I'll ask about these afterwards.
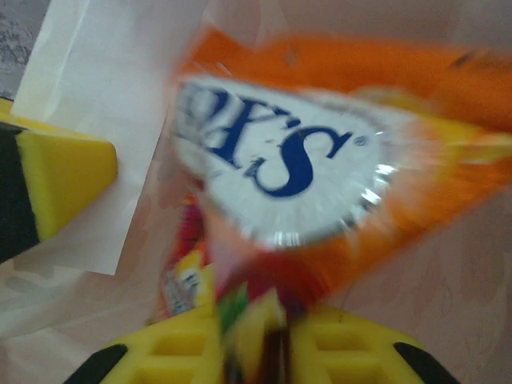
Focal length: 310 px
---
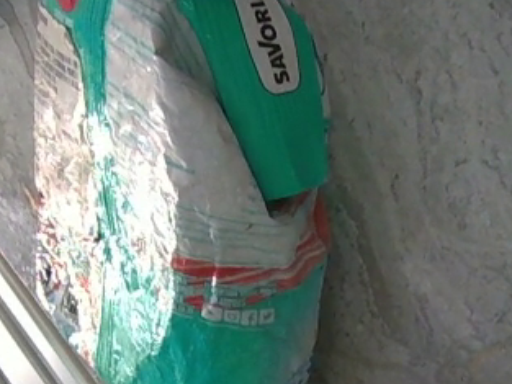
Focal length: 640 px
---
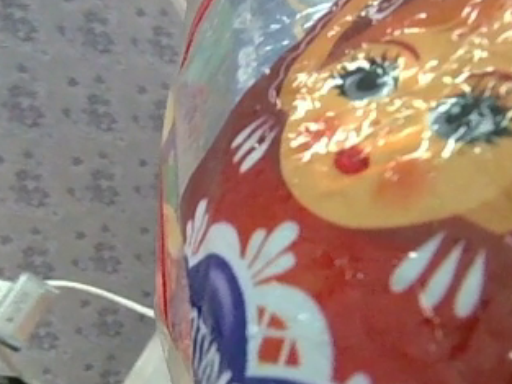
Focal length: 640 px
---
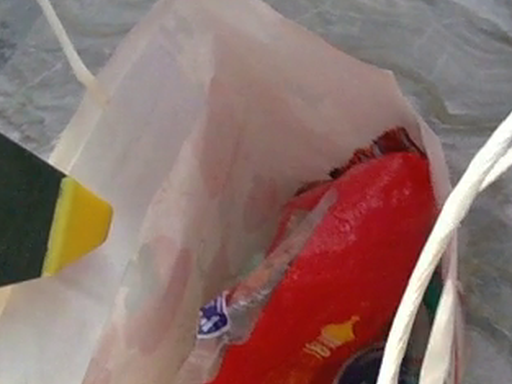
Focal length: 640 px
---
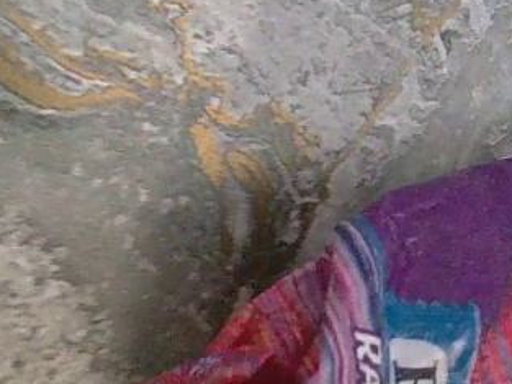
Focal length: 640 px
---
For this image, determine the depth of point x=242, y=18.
99 mm
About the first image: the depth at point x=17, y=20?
384 mm
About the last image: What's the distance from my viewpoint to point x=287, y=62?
103 mm
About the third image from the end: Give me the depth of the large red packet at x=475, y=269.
57 mm
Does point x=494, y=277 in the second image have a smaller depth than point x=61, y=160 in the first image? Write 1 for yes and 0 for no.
0
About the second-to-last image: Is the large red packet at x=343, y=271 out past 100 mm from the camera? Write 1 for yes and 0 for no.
1
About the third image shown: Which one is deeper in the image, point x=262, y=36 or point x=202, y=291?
point x=262, y=36
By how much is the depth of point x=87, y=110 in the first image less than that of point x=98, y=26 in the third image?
619 mm
